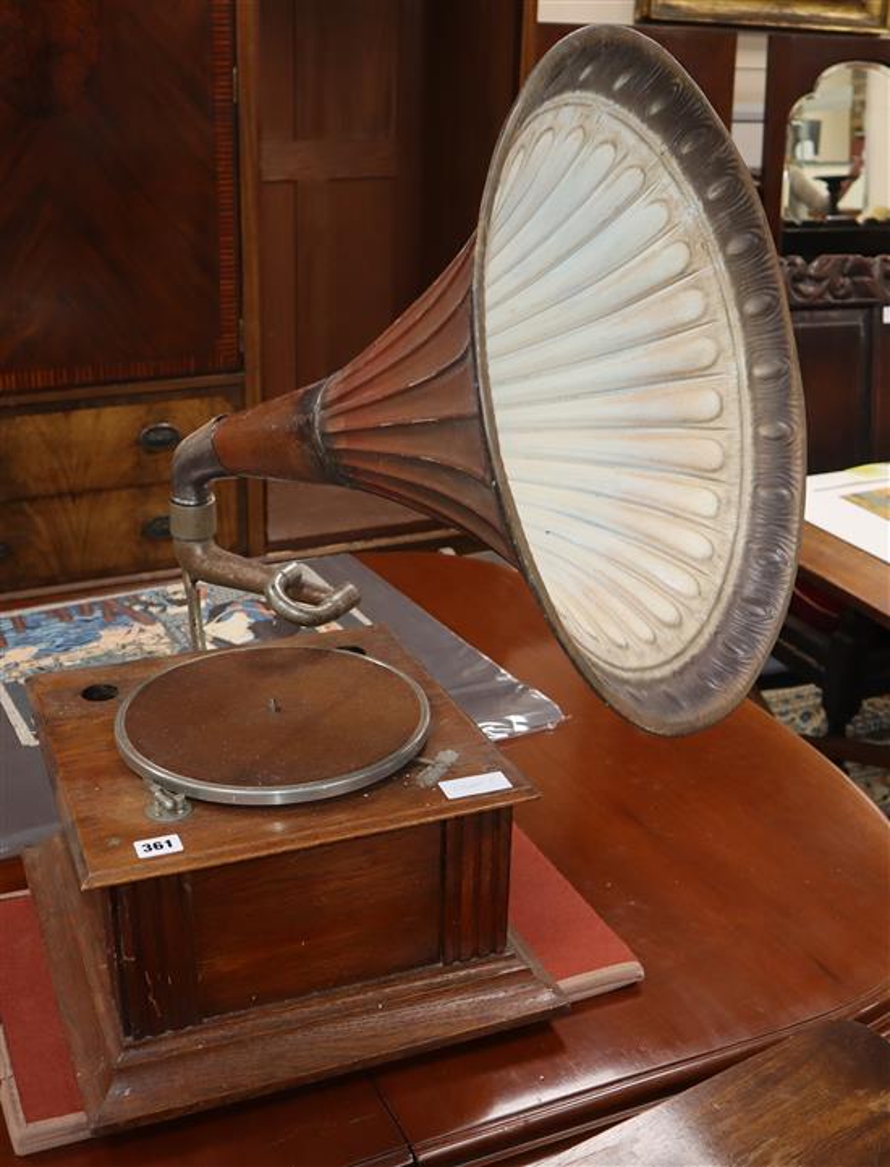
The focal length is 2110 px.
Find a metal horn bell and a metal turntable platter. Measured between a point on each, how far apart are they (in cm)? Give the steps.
Metal horn bell: pixel (580, 392), depth ≈ 176.4 cm
Metal turntable platter: pixel (274, 724), depth ≈ 162.6 cm
Offset in the image plane ≈ 36.2 cm
Depth offset = 176.4 - 162.6 = 13.8 cm
Straight-line distance = sqrt(offset in the image plane^2 + depth offset^2) = sqrt(36.2^2 + 13.8^2) = 38.7 cm
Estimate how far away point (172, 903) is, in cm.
151.4
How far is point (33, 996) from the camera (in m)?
1.623
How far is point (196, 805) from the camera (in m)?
1.545
